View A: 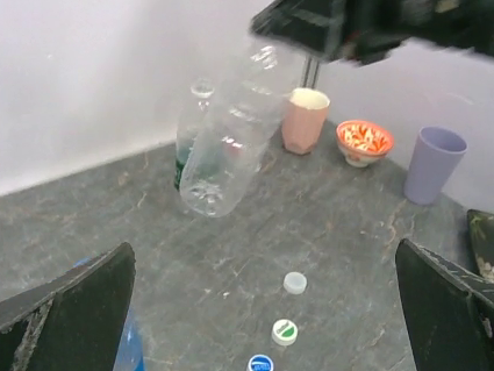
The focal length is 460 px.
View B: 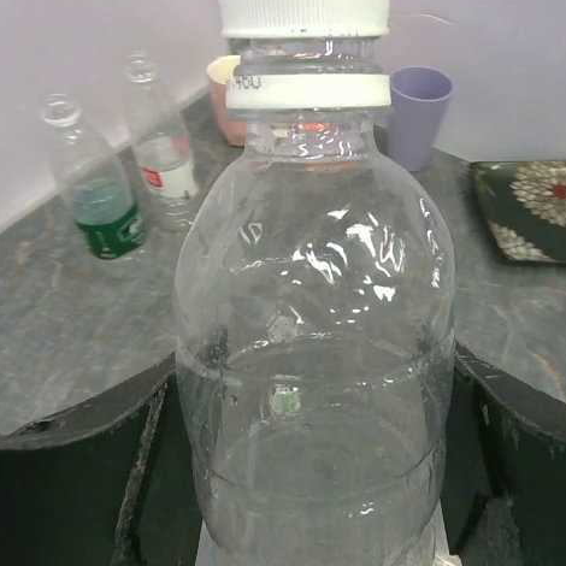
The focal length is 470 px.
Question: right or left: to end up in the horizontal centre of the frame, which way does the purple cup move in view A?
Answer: left

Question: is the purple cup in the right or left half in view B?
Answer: right

